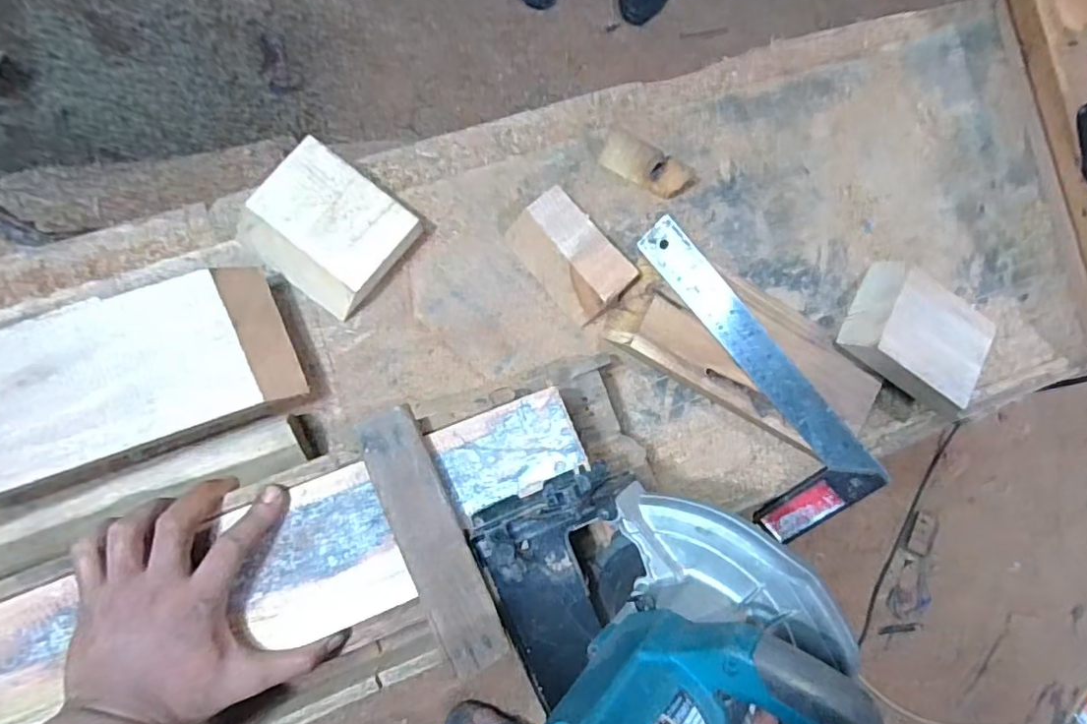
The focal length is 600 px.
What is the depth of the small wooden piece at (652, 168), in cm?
53.1
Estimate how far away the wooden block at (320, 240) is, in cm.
48.4
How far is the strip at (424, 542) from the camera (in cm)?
41.2
